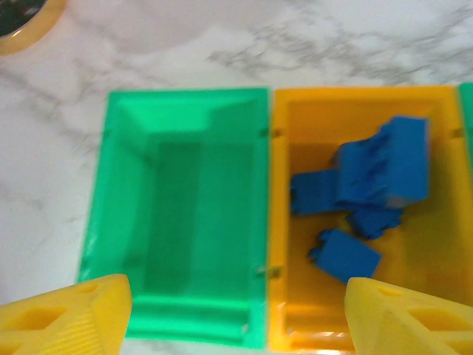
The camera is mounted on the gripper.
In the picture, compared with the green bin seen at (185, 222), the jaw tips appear lower.
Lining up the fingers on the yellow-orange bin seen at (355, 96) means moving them 3.0 inches right and 1.6 inches up.
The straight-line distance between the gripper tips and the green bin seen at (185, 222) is 6.9 inches.
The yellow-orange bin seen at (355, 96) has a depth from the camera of 7.6 inches.
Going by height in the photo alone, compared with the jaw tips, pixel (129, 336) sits lower.
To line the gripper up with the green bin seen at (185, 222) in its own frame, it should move 1.9 inches left and 2.9 inches down.
